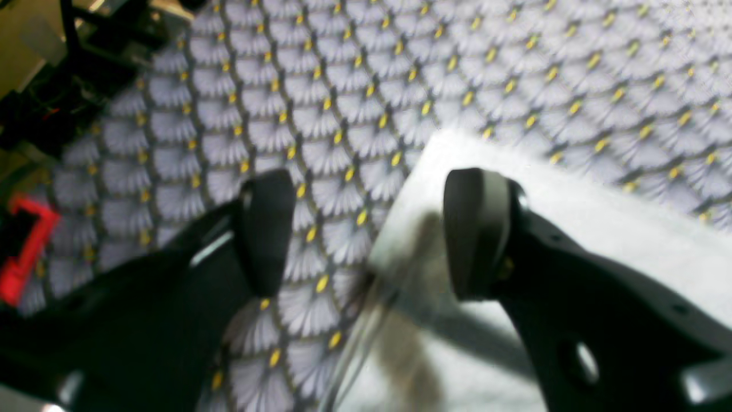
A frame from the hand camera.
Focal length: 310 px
How much distance separates the camera from the T-shirt at pixel 571,218? A rough figure will do. Write numbers in words. -> Sixteen centimetres.
What is the distance between the camera and pixel 675,43? A rough figure will do. Write numbers in words. -> Twenty centimetres.
Work out how far pixel 204,333 is from the camera's viewpoint. A rough figure will do. Write numbers in words. -> Seven centimetres.
